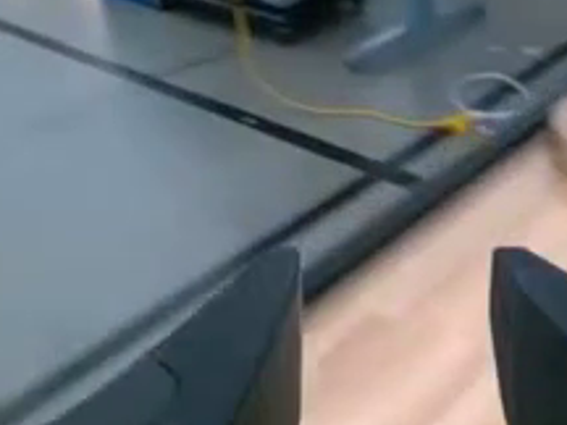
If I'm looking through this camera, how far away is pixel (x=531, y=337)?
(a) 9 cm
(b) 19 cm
a
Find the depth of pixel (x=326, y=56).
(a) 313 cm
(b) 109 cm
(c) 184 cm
a
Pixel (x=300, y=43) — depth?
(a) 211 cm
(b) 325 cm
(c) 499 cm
b
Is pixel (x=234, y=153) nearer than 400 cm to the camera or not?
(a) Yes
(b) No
a
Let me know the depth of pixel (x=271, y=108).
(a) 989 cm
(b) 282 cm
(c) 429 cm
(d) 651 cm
b
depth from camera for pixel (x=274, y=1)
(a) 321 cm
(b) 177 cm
a
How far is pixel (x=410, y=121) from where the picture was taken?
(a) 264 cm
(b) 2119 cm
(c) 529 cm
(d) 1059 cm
a
